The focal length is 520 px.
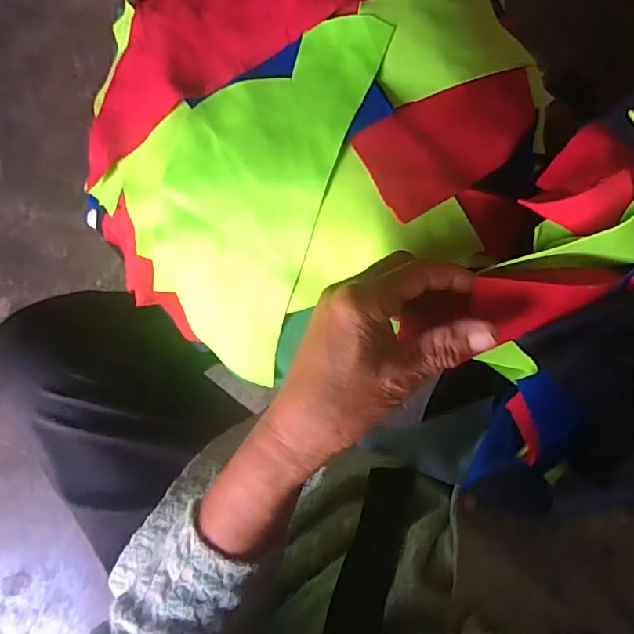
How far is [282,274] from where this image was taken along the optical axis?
363 millimetres

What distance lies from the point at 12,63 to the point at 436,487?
3.233 ft

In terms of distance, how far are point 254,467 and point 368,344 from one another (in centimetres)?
8.6

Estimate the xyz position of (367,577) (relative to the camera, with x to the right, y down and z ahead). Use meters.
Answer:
(0.032, 0.152, 0.314)

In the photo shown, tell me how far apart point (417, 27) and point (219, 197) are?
0.594 ft

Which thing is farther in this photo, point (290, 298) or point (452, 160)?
point (290, 298)

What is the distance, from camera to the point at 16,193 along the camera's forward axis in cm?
91.8

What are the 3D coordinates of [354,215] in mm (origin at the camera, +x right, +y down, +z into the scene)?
(27, -68, 339)

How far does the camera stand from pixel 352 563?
0.324 m

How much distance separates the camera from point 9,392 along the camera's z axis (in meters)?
0.438

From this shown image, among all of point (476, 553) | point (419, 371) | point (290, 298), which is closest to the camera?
point (419, 371)

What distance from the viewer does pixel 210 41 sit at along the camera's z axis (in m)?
0.371

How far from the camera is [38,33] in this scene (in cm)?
91.0

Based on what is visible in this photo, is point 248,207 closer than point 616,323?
No

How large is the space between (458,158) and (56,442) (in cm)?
36.1

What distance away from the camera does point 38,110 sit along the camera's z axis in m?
0.911

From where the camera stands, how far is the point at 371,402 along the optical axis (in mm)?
258

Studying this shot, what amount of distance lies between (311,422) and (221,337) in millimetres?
160

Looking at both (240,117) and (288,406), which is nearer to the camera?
(288,406)

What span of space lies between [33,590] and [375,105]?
0.919 m

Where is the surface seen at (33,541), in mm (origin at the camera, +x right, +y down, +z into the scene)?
(-436, 347, 895)

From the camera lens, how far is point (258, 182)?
35.0cm

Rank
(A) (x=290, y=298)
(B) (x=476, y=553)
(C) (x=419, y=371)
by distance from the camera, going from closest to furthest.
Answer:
(C) (x=419, y=371) → (B) (x=476, y=553) → (A) (x=290, y=298)
